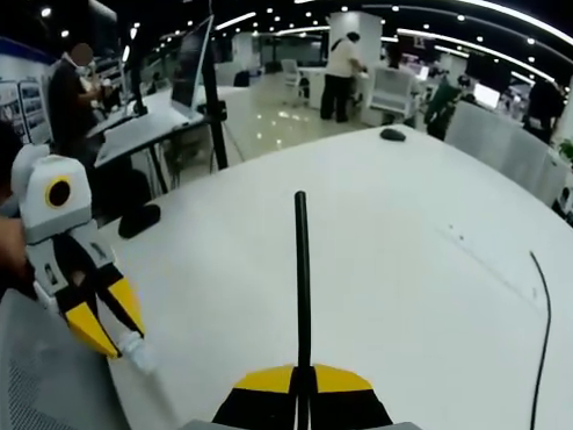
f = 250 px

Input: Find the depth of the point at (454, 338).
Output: Approx. 23.6 centimeters.
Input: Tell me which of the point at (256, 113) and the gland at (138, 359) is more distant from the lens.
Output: The point at (256, 113).
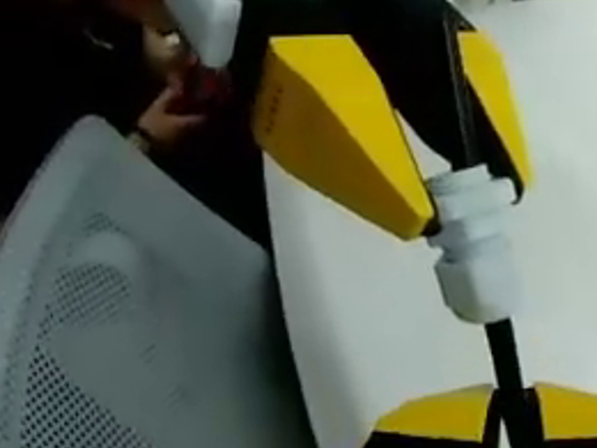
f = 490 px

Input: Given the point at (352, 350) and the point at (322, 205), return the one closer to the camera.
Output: The point at (352, 350).
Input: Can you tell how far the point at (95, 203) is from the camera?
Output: Approx. 25.8 centimeters.
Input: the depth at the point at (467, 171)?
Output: Approx. 9.4 centimeters.
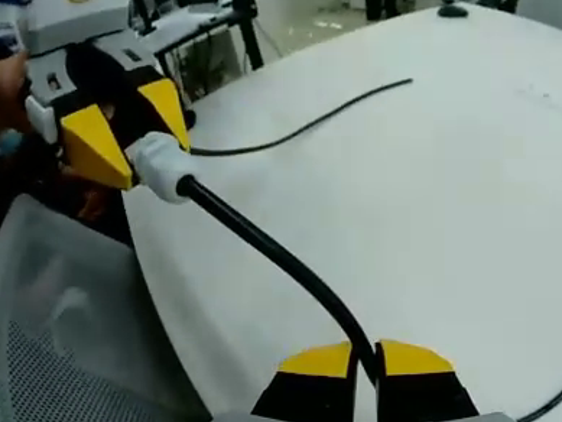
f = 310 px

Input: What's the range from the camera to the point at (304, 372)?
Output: Approx. 8.2 centimeters.
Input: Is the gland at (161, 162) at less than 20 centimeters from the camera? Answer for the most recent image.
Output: Yes.
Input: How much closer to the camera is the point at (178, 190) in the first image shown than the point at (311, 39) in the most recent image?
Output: 247.5 centimeters.
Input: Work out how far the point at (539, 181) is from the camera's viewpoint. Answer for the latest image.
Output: Approx. 23.7 centimeters.
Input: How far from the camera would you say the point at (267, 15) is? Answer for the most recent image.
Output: Approx. 180.3 centimeters.
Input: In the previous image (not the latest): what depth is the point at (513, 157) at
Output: Approx. 10.3 centimeters.
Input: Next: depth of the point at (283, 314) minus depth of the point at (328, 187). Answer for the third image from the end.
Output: Approx. -23.6 centimeters.
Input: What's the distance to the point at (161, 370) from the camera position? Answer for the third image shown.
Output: Approx. 24.1 centimeters.
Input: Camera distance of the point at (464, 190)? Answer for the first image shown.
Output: Approx. 54.1 centimeters.
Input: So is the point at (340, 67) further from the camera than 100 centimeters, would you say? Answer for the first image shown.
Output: Yes.
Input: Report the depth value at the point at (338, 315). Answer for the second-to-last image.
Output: Approx. 30.8 centimeters.
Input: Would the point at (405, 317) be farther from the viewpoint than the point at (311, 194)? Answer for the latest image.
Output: No.
